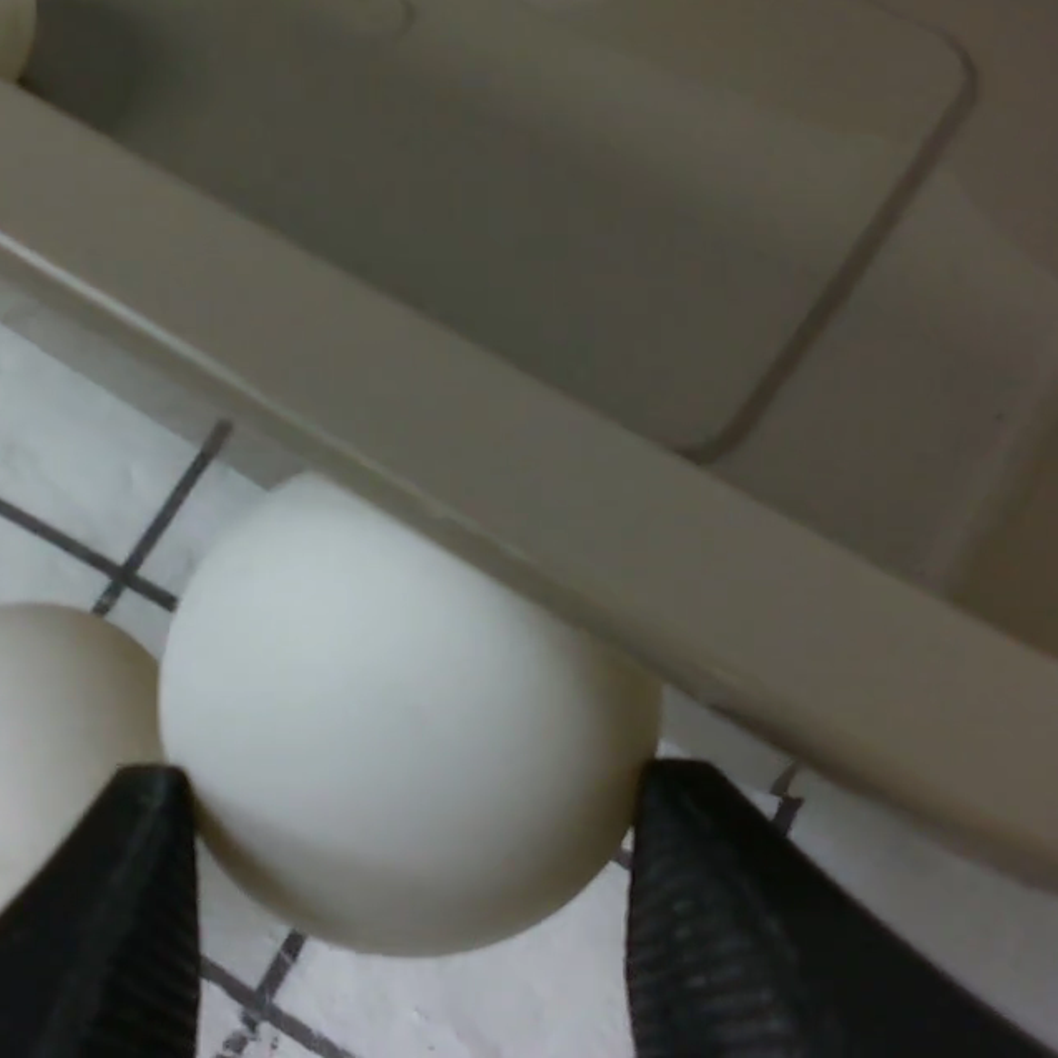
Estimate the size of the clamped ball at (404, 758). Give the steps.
Actual size: about 3.8 cm
Edge pixels: (172, 620), (597, 873)
Size in pixels = sqrt((597 - 172)^2 + (873 - 620)^2) = 495 px
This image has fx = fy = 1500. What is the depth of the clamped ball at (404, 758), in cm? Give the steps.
Distance from the camera = focal length * actual size / size in pixels = 1500 * 3.8 / 495 = 11.5 cm
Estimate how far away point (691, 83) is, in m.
0.25
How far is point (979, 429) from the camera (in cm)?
22.2
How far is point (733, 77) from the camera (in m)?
0.25
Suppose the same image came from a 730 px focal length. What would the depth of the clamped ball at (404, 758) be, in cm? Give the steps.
Distance from the camera = focal length * actual size / size in pixels = 730 * 3.8 / 495 = 5.6 cm
